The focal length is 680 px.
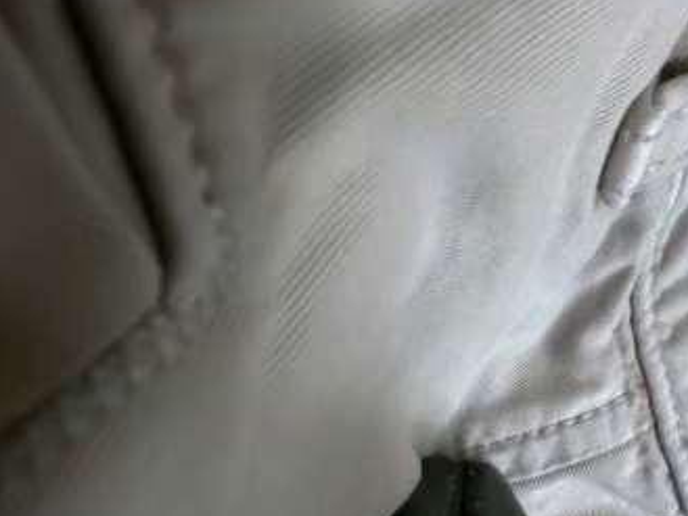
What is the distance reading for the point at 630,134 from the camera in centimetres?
11.5

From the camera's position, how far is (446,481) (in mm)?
82

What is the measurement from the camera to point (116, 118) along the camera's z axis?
0.065m

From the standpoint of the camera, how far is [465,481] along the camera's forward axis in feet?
0.280

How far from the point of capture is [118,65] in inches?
2.49

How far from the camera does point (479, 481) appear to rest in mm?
82

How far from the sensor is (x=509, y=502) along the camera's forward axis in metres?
0.076

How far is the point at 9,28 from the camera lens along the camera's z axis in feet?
0.192
